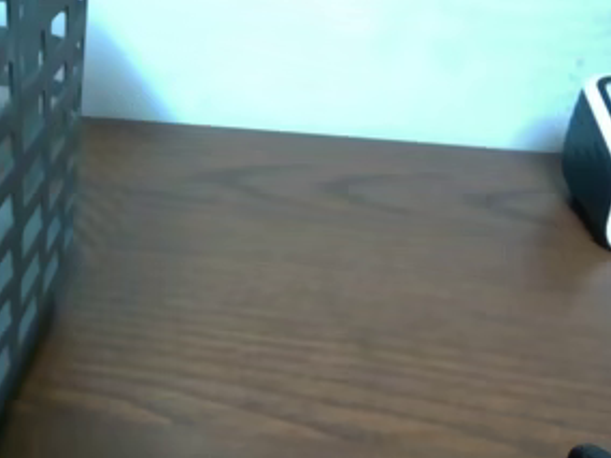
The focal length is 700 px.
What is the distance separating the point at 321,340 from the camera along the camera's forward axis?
0.38 metres

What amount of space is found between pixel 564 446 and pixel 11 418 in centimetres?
25.6

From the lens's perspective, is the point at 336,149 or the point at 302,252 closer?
the point at 302,252

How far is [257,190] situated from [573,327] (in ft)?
0.76

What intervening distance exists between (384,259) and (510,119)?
24.0cm

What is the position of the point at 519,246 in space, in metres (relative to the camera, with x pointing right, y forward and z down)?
(0.142, 0.494, 0.012)

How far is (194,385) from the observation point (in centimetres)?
33.8

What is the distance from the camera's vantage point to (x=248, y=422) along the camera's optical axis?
1.059 feet

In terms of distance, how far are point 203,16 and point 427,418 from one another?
1.240ft

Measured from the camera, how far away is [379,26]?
0.58m

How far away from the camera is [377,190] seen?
0.54 metres

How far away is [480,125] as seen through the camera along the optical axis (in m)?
0.63

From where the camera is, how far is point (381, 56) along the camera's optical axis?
595 mm

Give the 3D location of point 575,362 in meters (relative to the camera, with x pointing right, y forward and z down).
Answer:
(0.143, 0.393, 0.072)

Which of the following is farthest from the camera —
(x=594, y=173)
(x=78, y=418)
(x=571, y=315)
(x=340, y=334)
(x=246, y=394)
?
(x=594, y=173)

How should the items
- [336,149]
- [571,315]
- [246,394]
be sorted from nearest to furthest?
[246,394], [571,315], [336,149]

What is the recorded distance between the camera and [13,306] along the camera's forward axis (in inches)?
10.19

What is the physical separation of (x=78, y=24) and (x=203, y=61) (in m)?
0.30

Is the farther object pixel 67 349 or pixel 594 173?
pixel 594 173

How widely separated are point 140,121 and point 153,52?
6.2 centimetres

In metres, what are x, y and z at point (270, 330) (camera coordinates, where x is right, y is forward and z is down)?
(-0.021, 0.384, 0.056)

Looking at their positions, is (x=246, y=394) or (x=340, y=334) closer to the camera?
(x=246, y=394)

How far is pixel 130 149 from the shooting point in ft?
1.83
